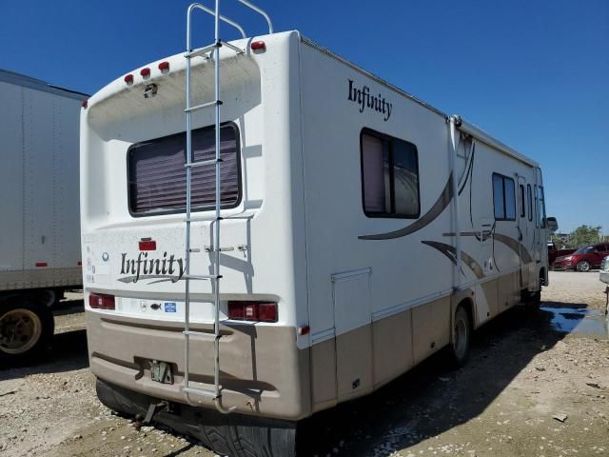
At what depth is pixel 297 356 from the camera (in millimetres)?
2996

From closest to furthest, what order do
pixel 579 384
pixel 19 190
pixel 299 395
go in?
pixel 299 395
pixel 579 384
pixel 19 190

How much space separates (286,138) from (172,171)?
1325 mm

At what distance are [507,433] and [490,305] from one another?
9.44 feet

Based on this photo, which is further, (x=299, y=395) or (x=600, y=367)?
(x=600, y=367)

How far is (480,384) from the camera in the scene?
5312mm

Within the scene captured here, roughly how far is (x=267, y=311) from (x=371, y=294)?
106 centimetres

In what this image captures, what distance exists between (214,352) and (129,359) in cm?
101

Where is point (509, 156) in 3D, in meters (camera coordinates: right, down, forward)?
(3.36, -1.18, 7.83)

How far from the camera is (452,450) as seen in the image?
12.2 ft

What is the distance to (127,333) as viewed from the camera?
382 cm

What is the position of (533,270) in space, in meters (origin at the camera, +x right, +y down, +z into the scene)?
(4.34, 0.80, 9.05)

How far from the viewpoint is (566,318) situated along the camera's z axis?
31.0 feet

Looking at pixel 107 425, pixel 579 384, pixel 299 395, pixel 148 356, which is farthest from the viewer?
pixel 579 384

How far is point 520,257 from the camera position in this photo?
26.9 feet

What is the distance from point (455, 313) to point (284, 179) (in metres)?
3.39

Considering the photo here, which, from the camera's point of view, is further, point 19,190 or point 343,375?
point 19,190

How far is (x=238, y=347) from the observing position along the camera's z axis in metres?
3.15

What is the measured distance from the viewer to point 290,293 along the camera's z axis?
2.99m

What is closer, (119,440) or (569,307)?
(119,440)

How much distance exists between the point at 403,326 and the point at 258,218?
1905mm

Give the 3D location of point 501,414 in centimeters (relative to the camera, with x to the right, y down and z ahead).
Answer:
(184, 173, 444)

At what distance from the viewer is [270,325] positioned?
3.04 m
